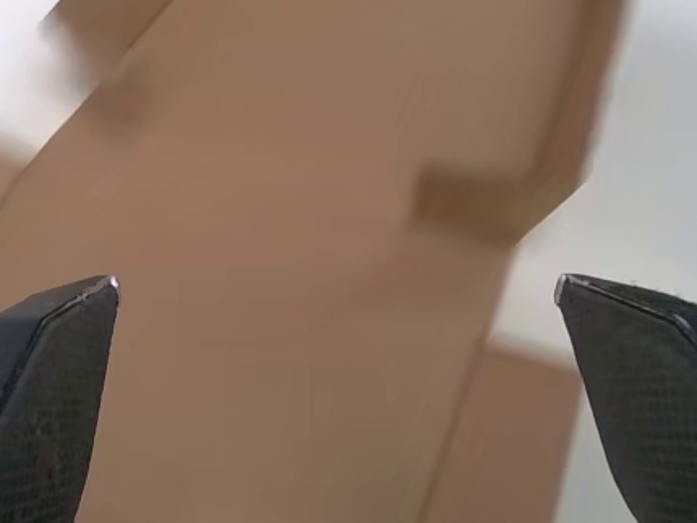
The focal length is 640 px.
Query: Quick one: depth of the point at 585,373? Spell it out.
Result: Ninety-seven millimetres.
Query: Which sits closer to the camera, the point at 39,297 or the point at 0,250, in this frame?
Result: The point at 39,297.
Query: Estimate the camera's range to the point at 149,8. Spell it out.
Result: Two hundred seventy-six millimetres.
Query: Of the point at 443,219 and the point at 427,426, which sits deeper in the scene?
Result: The point at 443,219.
Query: Range to the point at 417,522? Spell it out.
Result: One hundred ninety-three millimetres.
Query: How far is the point at 417,522 to the point at 427,426? Spell it out.
Result: Twenty-eight millimetres.
